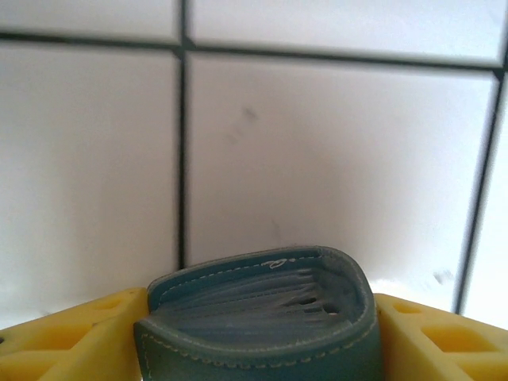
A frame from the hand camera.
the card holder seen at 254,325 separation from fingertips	12 millimetres
